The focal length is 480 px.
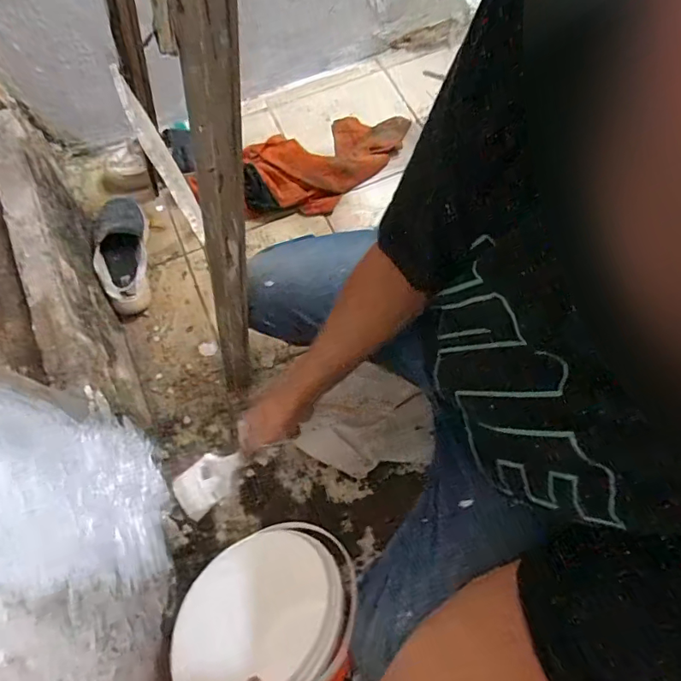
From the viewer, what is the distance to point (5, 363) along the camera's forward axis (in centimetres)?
75.9

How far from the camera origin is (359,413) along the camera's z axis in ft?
2.797

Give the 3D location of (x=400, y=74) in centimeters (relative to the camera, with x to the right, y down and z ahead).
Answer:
(14.4, -63.6, 115.2)

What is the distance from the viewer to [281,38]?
1.055 m

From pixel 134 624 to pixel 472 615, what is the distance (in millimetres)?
421

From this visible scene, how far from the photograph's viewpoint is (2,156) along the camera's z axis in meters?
0.865

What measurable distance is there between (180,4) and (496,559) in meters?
0.472

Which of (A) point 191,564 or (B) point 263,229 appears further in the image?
(B) point 263,229

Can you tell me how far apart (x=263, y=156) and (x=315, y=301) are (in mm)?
510

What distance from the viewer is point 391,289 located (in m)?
0.485

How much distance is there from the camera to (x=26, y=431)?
0.509m

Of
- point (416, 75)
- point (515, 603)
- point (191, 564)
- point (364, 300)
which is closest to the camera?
point (515, 603)

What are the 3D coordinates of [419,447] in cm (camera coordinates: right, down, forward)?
(13.6, 18.3, 82.6)

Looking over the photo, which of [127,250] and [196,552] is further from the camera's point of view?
[127,250]

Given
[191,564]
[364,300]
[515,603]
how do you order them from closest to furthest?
[515,603], [364,300], [191,564]

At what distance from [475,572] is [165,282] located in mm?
813

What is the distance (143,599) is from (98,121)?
0.952 metres

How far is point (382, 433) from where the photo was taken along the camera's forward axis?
0.825 meters

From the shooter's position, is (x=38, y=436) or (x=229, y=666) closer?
(x=38, y=436)

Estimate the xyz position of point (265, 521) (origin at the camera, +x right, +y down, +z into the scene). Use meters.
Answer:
(-0.127, 0.307, 0.817)

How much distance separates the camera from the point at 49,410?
0.573 meters

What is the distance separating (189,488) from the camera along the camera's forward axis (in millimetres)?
686

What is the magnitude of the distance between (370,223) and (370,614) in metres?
0.777
